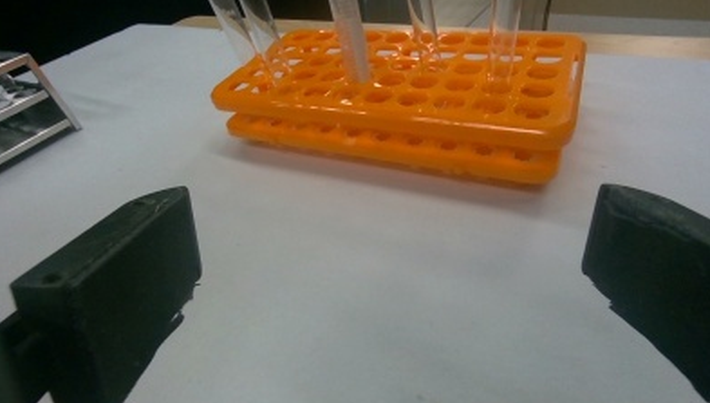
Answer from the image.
Between the orange rack at column 414, row 112 and the spot at pixel column 250, row 326, the one closer to the camera is the spot at pixel column 250, row 326.
From the viewpoint, the spot at pixel column 78, row 118 is farther than the spot at pixel column 692, row 282 by approximately 34.6 cm.
As the crow flies, the spot at pixel column 302, row 394 to the orange rack at column 414, row 112 is 15.6 cm.
The spot at pixel column 508, row 203 lies at roughly 22.4 cm from the camera.
Looking at the spot at pixel column 674, row 118 and the spot at pixel column 302, row 394, the one further back is the spot at pixel column 674, row 118.
The depth at the spot at pixel column 701, row 277 is 6.1 cm.
